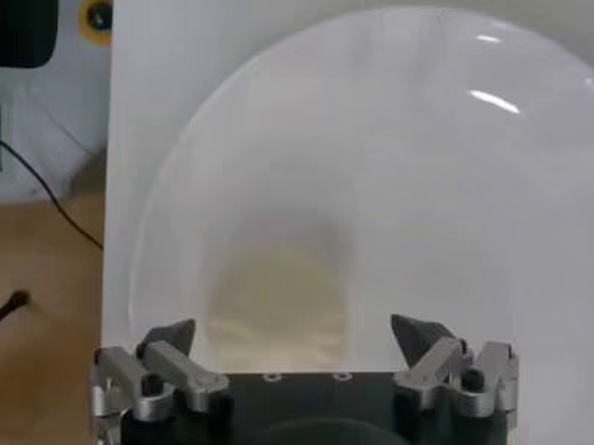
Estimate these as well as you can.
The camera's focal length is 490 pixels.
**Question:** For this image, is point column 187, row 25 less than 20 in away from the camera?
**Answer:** Yes

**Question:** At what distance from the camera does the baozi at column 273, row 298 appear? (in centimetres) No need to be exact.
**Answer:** 28 cm

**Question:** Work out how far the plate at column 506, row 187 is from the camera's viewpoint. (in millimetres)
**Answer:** 287 mm

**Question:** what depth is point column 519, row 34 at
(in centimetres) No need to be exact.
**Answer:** 27 cm

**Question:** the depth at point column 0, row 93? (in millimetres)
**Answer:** 751 mm

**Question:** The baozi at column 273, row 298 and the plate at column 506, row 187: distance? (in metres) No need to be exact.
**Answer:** 0.15 m

